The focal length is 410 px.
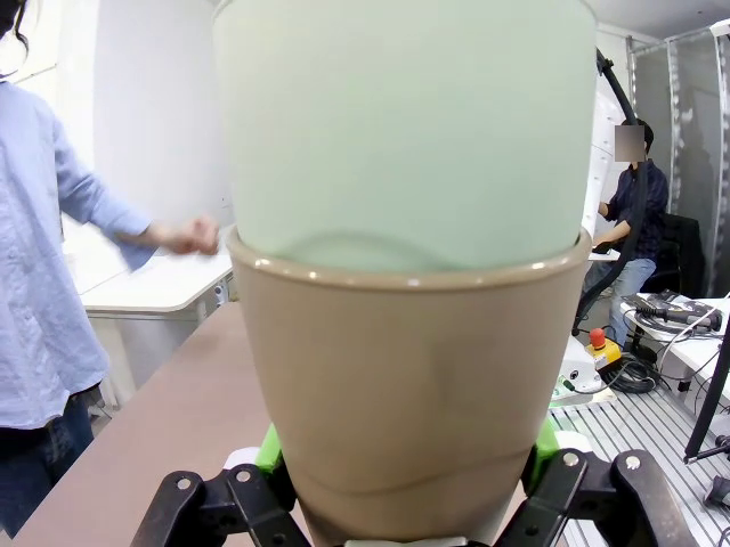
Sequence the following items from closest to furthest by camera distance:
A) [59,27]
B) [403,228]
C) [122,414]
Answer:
[403,228] < [122,414] < [59,27]

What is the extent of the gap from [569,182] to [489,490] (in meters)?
0.070

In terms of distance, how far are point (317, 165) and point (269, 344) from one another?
36 millimetres

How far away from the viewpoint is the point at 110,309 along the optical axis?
104.6 cm

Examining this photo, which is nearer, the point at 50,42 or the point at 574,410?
the point at 574,410

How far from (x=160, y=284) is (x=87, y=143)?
1040mm

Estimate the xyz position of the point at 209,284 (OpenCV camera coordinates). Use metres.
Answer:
(-0.494, 0.009, 1.237)

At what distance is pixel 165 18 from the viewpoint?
208.4 centimetres

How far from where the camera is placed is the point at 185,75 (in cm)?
248.6

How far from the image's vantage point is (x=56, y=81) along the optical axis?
151.8 centimetres

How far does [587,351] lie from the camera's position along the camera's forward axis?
0.863 metres

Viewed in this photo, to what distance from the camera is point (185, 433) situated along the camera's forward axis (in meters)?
0.515

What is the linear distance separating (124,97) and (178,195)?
0.849 meters

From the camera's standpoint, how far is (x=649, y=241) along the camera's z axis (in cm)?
199.7

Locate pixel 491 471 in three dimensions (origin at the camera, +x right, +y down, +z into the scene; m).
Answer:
(0.028, 0.042, 0.083)

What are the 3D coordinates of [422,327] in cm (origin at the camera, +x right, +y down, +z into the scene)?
(0.9, 0.7, 6.5)

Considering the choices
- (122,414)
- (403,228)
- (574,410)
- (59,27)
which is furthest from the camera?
(59,27)

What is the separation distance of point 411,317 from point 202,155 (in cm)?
326.4

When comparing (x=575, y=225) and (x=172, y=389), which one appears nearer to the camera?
(x=575, y=225)

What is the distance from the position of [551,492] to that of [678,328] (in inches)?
42.83

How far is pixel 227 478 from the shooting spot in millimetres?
92

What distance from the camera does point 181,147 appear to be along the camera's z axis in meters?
2.568

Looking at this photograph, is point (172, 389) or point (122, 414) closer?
point (122, 414)
